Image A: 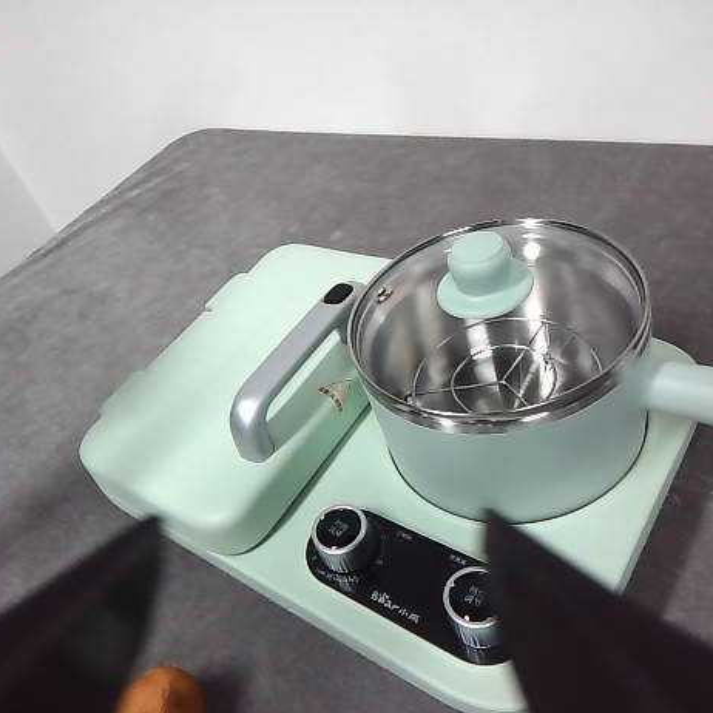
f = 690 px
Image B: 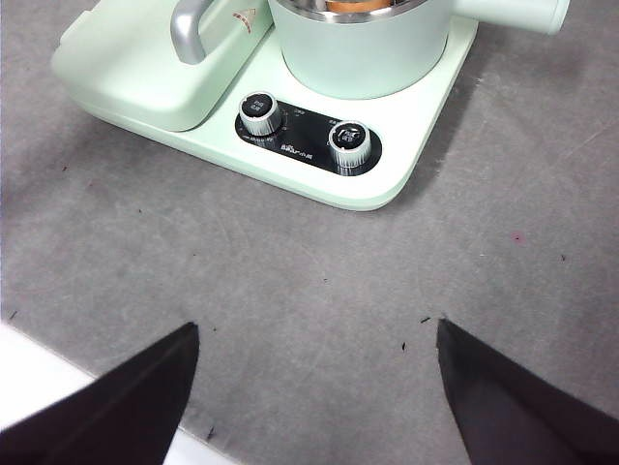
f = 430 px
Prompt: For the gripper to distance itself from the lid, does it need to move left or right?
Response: right

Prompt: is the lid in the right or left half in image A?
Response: right

